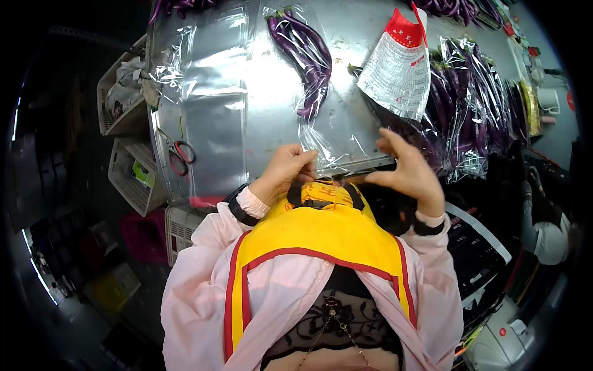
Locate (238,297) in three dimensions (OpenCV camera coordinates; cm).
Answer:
(-6.2, 12.0, 17.0)

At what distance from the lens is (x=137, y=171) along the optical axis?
1491mm

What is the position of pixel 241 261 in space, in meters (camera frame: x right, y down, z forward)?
(-0.066, 0.092, 0.209)

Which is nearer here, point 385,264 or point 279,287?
point 279,287

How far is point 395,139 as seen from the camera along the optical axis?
0.289 meters

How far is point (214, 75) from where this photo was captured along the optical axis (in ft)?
1.440

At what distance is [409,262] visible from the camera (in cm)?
20.4

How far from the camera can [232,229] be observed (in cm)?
33.2

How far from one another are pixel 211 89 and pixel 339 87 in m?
0.352

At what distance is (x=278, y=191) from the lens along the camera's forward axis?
0.369 m

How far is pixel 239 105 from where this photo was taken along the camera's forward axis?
1.535ft

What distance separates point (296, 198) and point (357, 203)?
13.4 centimetres

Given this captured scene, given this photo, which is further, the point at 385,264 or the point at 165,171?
the point at 165,171

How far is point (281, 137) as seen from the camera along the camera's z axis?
19.44 inches

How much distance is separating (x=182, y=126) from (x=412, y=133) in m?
0.650

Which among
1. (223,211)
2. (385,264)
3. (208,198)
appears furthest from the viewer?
(208,198)

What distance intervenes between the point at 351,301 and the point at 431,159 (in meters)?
0.438

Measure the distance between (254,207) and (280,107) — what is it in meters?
0.283

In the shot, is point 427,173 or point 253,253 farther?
point 427,173

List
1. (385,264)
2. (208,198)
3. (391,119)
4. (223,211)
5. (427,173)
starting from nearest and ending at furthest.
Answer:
(385,264)
(427,173)
(223,211)
(391,119)
(208,198)

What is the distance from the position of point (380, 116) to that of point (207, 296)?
0.535m

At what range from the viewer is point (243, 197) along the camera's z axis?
13.54 inches

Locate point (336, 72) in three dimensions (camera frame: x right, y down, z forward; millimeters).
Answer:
(110, -310, 451)
